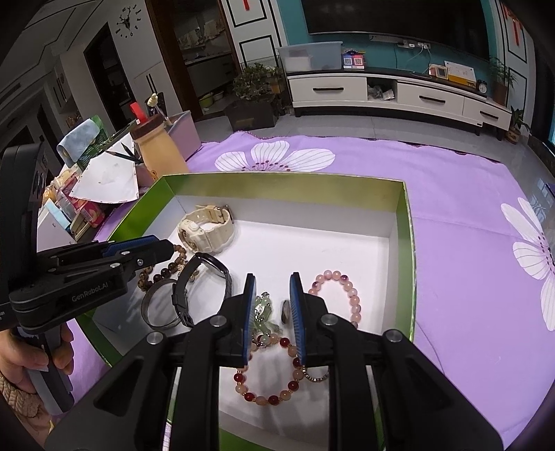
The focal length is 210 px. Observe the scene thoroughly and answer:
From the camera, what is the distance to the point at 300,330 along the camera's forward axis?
0.077m

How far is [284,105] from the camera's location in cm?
167.9

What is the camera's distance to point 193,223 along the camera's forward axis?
214mm

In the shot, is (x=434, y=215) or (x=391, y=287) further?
(x=434, y=215)

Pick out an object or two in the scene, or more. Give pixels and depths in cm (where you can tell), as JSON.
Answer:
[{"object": "pink bead bracelet", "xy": [342, 295]}, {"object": "black watch", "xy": [205, 281], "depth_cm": 21.2}, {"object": "cream watch", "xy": [206, 228]}, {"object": "green box", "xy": [406, 222], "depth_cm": 12.9}, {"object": "green jade charm", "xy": [263, 312], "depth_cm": 17.3}, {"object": "purple flowered cloth", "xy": [468, 243]}]

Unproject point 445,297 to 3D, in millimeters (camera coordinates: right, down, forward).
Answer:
(158, 66, 141)

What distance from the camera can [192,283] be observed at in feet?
0.699

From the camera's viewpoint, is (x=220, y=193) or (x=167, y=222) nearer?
(x=220, y=193)

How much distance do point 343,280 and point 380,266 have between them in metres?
0.040

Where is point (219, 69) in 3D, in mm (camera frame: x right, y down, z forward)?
(-891, -2520, 2698)

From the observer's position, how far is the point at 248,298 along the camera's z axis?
3.74 inches

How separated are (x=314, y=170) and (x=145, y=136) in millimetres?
273

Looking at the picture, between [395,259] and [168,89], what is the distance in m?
2.833

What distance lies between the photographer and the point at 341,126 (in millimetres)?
1375

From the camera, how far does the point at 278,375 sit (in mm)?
135

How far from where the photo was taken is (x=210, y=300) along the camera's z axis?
0.196 metres

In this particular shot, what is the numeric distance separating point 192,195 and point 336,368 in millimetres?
252

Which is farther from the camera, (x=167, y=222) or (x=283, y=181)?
(x=167, y=222)
